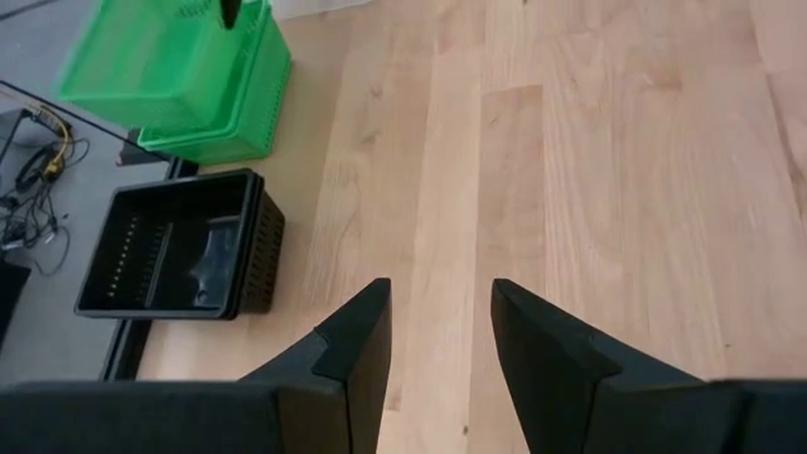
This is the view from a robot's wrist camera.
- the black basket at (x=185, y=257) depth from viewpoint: 14.8 inches
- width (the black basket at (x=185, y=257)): 6.3 inches
